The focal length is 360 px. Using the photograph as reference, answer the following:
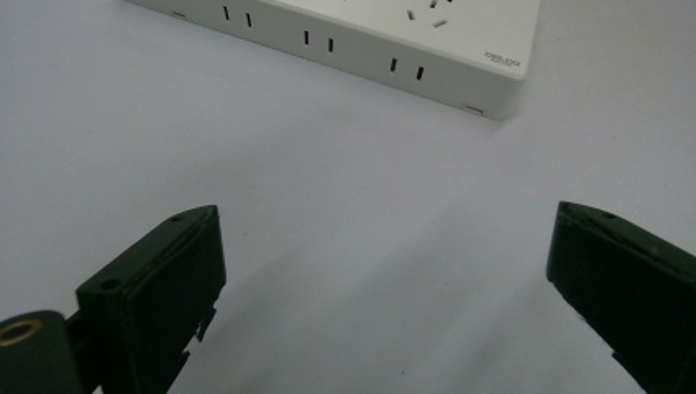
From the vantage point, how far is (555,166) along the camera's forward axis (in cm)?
15.3

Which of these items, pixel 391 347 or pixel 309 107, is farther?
pixel 309 107

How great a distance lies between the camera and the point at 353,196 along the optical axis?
13.9 centimetres

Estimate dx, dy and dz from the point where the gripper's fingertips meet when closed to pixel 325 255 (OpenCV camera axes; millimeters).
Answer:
(-17, 13, 12)

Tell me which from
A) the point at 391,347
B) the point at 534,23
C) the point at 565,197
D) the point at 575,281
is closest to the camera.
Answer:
the point at 575,281

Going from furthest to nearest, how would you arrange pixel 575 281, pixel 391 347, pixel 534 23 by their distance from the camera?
1. pixel 534 23
2. pixel 391 347
3. pixel 575 281

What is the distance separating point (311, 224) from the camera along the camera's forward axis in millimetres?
132

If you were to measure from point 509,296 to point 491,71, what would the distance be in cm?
9.0

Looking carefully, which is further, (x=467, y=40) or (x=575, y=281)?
(x=467, y=40)

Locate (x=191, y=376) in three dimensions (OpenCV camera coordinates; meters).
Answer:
(-0.046, 0.053, 0.104)

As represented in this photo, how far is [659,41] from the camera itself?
0.208 metres

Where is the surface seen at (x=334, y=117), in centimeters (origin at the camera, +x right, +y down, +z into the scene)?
(-0.6, -3.6, 15.9)

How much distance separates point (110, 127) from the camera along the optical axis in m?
0.149

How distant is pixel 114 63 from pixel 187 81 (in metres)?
0.039

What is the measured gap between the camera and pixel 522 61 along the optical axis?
0.491 ft

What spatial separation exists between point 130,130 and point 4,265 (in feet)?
0.209

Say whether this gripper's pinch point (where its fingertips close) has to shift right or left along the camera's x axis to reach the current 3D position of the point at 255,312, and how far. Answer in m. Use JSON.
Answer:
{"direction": "left", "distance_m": 0.040}

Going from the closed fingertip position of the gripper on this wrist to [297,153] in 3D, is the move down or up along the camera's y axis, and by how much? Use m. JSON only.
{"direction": "up", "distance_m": 0.026}

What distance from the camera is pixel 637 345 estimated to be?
6.9 cm

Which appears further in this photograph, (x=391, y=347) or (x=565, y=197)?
(x=565, y=197)

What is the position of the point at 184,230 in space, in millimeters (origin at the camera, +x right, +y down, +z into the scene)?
(-35, 7, 76)

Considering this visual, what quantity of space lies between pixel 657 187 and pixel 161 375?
191mm

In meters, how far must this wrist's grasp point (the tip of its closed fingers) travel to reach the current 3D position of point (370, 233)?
0.018

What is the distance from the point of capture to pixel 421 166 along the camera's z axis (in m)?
0.148

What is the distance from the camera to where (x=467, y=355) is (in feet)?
0.366

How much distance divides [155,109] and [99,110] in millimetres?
23

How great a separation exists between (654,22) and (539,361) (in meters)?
0.231
